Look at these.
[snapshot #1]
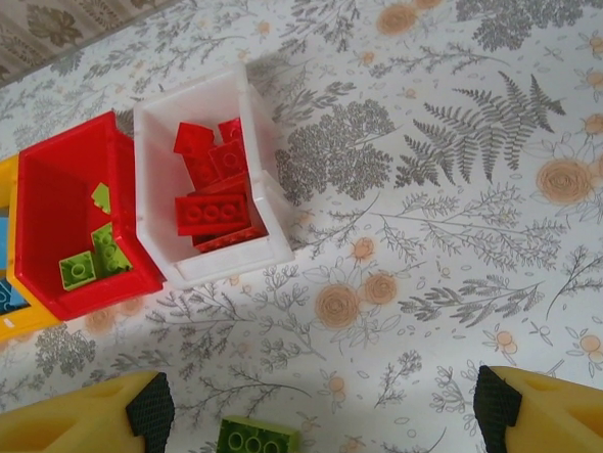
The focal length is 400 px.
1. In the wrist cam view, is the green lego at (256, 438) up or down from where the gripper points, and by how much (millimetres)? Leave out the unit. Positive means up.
-212
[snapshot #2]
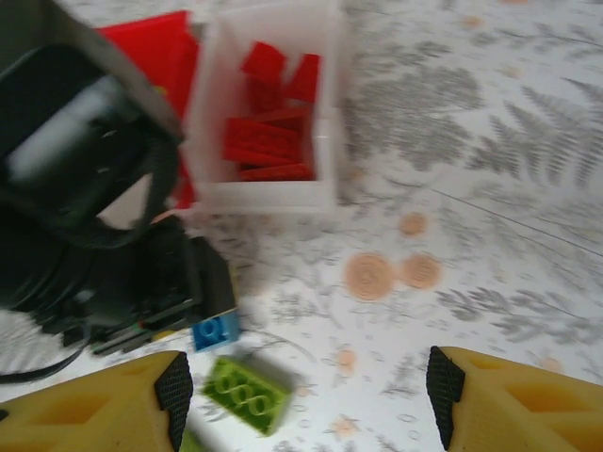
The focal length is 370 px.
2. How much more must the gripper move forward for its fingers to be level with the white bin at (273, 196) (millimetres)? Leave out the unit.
207
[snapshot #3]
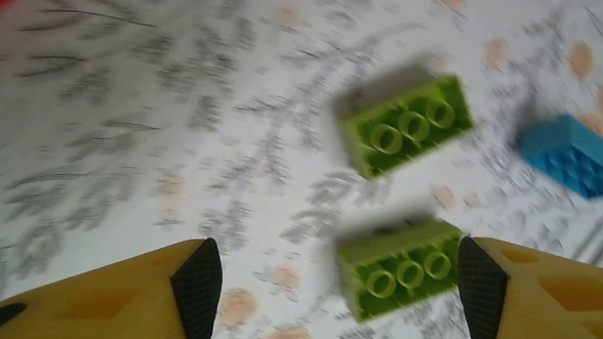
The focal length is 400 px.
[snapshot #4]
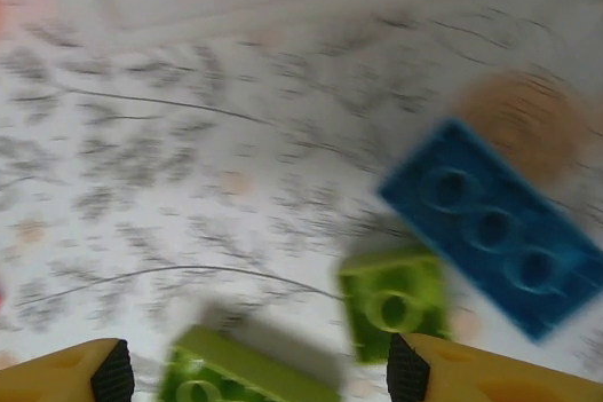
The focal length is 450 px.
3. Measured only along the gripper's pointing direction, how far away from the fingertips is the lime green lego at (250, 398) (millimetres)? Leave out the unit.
38
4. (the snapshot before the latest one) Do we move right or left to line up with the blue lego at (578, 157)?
right
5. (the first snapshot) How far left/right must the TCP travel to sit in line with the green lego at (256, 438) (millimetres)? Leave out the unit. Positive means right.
-50
